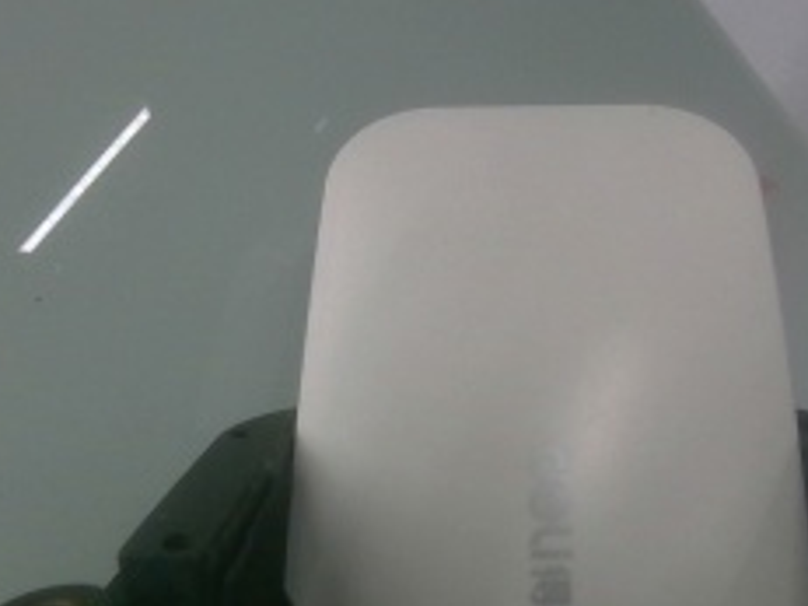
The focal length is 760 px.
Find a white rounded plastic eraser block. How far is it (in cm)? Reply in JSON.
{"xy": [550, 569], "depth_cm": 7.3}
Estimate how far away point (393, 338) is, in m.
0.081
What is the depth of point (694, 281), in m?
0.083
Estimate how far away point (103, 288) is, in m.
0.119
